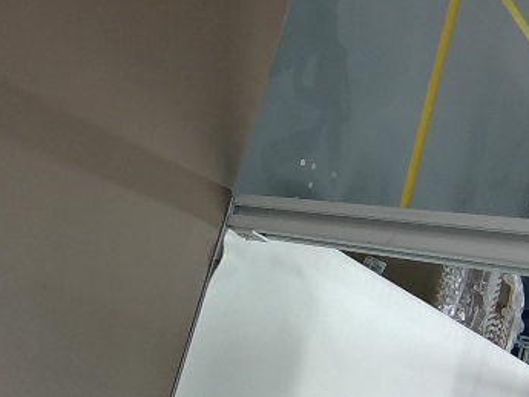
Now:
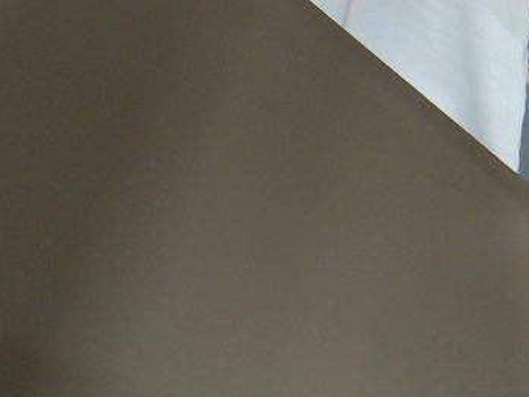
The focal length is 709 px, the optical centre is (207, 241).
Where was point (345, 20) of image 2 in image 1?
out of view
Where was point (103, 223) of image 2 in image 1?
out of view
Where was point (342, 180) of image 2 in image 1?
out of view
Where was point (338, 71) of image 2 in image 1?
out of view
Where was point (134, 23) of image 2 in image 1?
out of view
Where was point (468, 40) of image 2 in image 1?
out of view
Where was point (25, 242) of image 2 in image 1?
out of view
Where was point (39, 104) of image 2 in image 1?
out of view
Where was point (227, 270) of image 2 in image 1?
out of view
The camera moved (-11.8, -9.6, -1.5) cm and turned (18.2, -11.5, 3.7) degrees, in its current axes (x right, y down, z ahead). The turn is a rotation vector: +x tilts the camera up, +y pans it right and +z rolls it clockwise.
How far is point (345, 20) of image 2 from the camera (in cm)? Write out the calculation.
Match in image 1: out of view, so can't triangulate
Depth by eye ≈ 62.2 cm
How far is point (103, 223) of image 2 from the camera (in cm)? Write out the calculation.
Match in image 1: out of view, so can't triangulate
Depth by eye ≈ 40.7 cm
